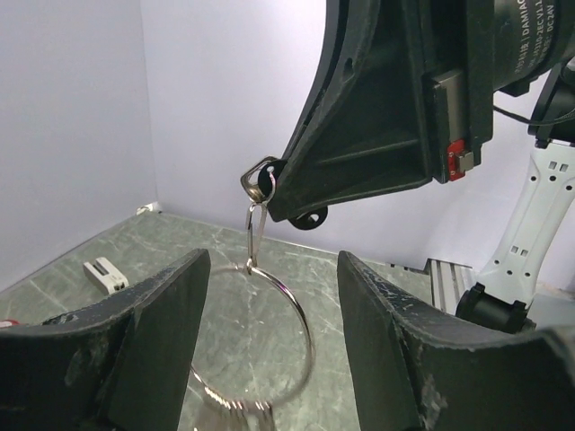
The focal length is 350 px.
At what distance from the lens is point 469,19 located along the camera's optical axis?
119 millimetres

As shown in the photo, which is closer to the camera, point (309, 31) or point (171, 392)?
point (171, 392)

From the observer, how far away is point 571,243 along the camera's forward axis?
68.4 centimetres

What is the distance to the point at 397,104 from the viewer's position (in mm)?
153

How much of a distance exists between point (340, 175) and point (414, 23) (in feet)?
0.229

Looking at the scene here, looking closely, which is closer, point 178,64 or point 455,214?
point 455,214

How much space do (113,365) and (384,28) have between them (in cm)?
14.0

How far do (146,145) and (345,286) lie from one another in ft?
2.825

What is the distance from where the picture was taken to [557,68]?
38.2cm

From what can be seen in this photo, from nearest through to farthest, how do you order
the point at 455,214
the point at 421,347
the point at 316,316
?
1. the point at 421,347
2. the point at 316,316
3. the point at 455,214

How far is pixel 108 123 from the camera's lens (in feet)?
2.460

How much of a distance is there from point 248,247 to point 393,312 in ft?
2.278

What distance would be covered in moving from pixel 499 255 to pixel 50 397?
1.602 ft

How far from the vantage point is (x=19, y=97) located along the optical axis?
56.8cm

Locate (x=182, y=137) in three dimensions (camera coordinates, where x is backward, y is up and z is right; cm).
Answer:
(-85.7, 19.6, -25.3)

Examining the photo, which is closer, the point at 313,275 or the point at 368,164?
the point at 368,164

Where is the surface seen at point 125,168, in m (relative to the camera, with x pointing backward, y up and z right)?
(-0.831, 0.118, -0.383)

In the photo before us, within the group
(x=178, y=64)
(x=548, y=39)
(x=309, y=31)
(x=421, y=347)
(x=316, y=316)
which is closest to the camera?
(x=421, y=347)

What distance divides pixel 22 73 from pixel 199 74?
0.329 meters

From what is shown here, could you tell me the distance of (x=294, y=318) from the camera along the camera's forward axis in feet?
1.951

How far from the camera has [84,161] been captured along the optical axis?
2.347 feet

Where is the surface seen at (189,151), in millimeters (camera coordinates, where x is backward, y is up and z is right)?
(-867, 165, -240)

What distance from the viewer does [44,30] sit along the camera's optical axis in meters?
0.580
